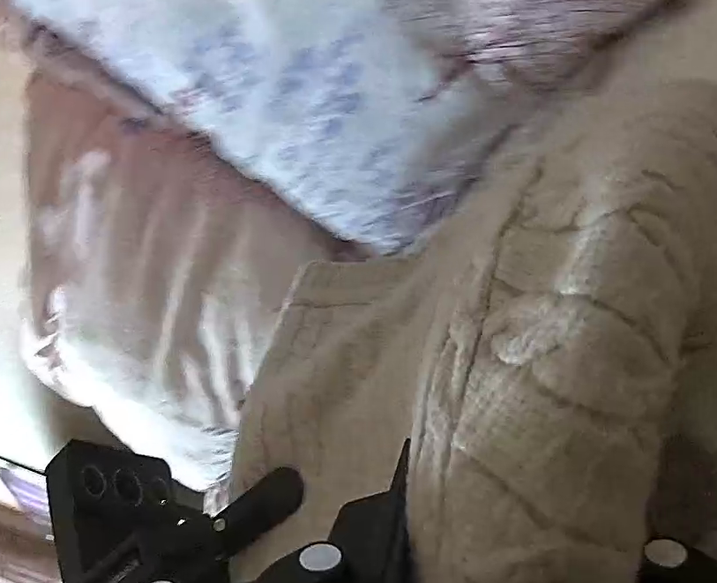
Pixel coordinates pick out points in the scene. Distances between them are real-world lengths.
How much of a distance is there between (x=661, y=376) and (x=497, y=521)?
0.111 ft

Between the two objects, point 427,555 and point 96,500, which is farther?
point 96,500

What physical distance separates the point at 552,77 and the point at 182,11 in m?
0.201

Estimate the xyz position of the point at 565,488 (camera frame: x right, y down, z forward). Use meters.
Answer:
(0.028, 0.028, 0.069)

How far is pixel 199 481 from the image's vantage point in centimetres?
68.7

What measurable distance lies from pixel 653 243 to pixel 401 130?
22.1cm

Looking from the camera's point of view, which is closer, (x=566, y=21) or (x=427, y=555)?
(x=427, y=555)

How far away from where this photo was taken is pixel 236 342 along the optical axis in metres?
0.433

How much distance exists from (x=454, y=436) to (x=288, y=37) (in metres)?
0.230

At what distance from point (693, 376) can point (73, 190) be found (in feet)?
1.437

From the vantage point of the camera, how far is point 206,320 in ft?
1.426

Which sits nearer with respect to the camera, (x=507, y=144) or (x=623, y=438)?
(x=623, y=438)

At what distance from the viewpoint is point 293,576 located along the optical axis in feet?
0.254

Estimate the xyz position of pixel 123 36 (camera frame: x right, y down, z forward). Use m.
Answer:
(-0.157, -0.157, 0.295)

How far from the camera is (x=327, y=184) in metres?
0.332

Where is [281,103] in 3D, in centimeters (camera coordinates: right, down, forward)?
(-4.6, -10.4, 29.2)

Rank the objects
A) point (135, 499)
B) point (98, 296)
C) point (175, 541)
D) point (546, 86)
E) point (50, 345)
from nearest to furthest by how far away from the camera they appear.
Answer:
point (175, 541)
point (546, 86)
point (135, 499)
point (98, 296)
point (50, 345)

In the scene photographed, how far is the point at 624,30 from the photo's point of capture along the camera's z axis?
21.9cm

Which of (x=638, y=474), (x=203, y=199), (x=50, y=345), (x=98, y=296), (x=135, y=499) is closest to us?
(x=638, y=474)

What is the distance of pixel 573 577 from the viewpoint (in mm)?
64

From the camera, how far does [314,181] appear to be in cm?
33.5

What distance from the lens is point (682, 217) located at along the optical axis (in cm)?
8.0

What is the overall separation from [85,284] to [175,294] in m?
0.099
